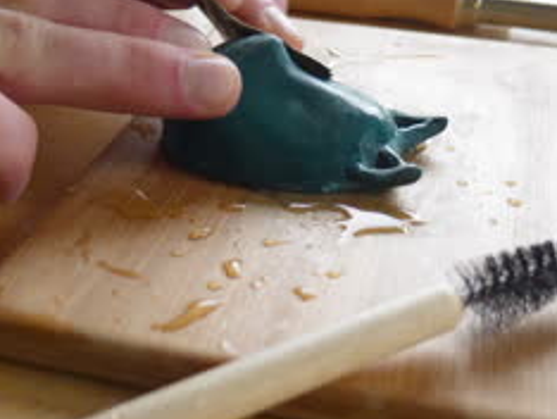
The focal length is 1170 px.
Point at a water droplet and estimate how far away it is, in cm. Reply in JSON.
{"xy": [189, 315], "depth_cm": 30.3}
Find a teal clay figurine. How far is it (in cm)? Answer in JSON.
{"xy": [298, 129], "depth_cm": 35.5}
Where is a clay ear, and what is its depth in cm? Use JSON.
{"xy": [384, 170], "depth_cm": 35.5}
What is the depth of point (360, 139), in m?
0.359
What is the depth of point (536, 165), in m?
0.377
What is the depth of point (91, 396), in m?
0.293
